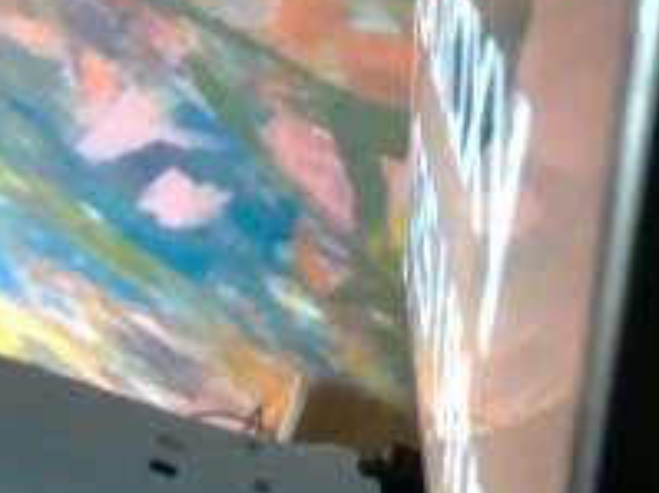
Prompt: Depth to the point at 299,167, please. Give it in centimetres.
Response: It's about 122.6 centimetres away.

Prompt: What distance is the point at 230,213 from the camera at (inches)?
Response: 53.4 inches or so.

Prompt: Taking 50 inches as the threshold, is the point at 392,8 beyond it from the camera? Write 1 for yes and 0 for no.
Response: 0

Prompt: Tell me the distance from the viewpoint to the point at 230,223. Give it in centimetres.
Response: It's 137.0 centimetres away.

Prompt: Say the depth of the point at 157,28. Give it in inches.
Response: Roughly 43.8 inches.

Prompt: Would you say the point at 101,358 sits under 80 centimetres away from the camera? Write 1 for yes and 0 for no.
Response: 0

